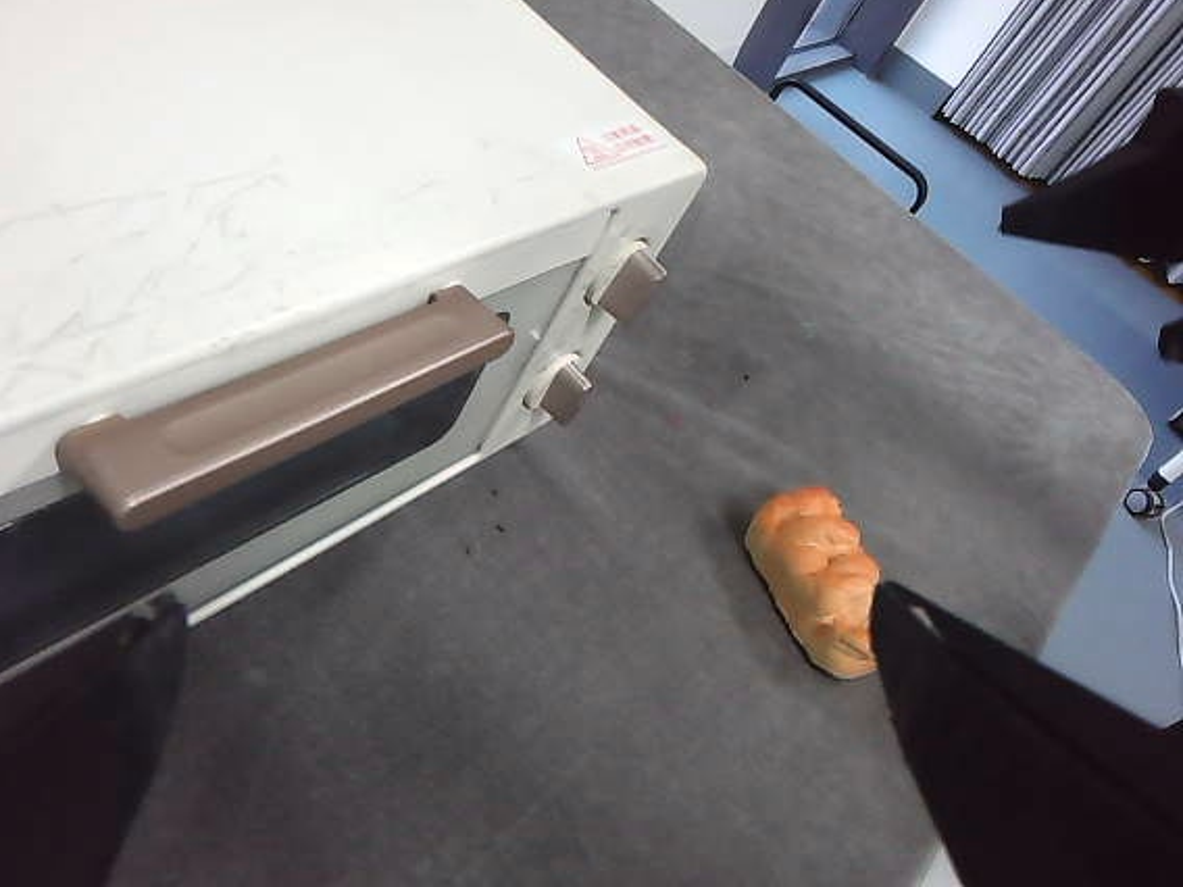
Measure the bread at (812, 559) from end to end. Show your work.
True size: about 10.4 cm
Edges: (776, 495), (873, 668)
Size in pixels = sqrt((873 - 776)^2 + (668 - 495)^2) = 198 px
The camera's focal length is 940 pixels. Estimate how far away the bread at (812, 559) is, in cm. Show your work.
Depth = focal length * true size / size in pixels = 940 * 10.4 / 198 = 49.4 cm
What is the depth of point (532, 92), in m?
0.39
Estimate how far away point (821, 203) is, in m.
0.88
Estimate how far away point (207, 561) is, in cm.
35.0
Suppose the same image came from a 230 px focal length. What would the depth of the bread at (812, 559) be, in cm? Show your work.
Depth = focal length * true size / size in pixels = 230 * 10.4 / 198 = 12.1 cm
